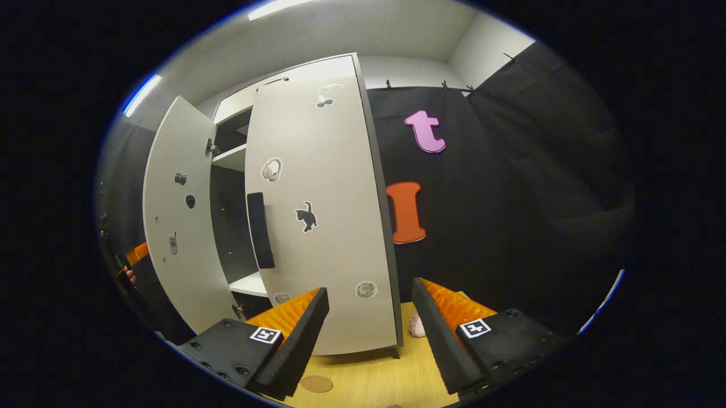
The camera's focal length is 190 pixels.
[request] Guess how far the spot at pixel x=437, y=260 is from the lens. Answer in inches. Reply in plain English.
[reply] Roughly 32.7 in from the viewpoint.
[request] Please tell me the depth of the spot at pixel x=287, y=204 as seen from the camera. Answer in inches. Reply in plain English.
[reply] I'd say 13.6 in.
[request] Where along the depth axis is the spot at pixel x=389, y=139, counting from the camera? Answer in inches. Reply in plain English.
[reply] Looks like 33.8 in.
[request] What is the depth value of the spot at pixel x=464, y=173? Answer in inches. Reply in plain English.
[reply] Somewhere near 31.7 in.
[request] distance camera the spot at pixel x=368, y=318
Answer in inches. Reply in plain English.
[reply] Approximately 13.3 in.
